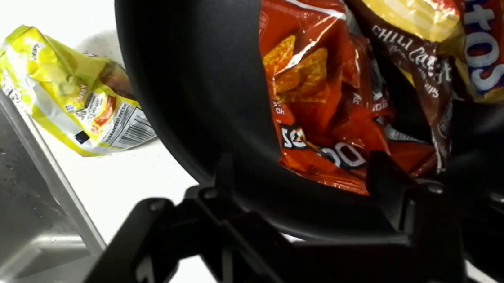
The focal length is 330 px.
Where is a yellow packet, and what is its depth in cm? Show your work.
Location: (71, 97)
Edge pixels: (47, 130), (104, 58)
Span in the image = sqrt((104 - 47)**2 + (130 - 58)**2) = 92 px
Real span ~ 7.6 cm
Distance from the camera = focal length * real span / span in the image = 330 * 7.6 / 92 = 27.3 cm
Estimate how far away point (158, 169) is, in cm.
34.7
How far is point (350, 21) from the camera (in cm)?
18.0
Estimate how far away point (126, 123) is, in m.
0.277
